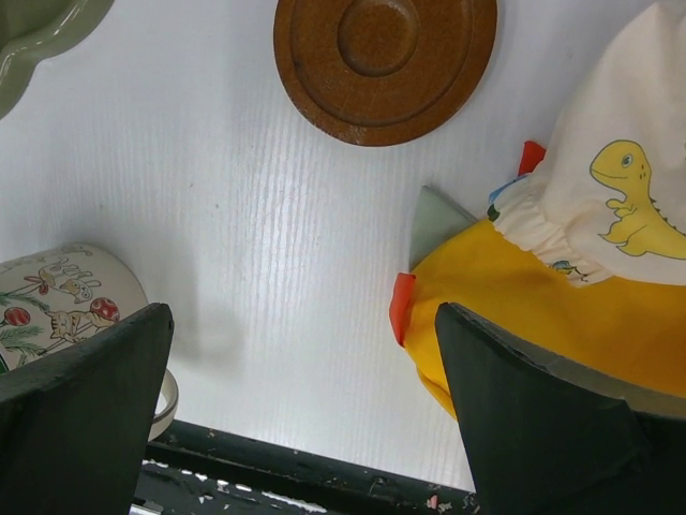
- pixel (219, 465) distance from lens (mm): 335
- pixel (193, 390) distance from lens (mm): 320
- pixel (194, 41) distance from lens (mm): 258
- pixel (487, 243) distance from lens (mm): 243
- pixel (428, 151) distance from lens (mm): 248
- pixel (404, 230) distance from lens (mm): 261
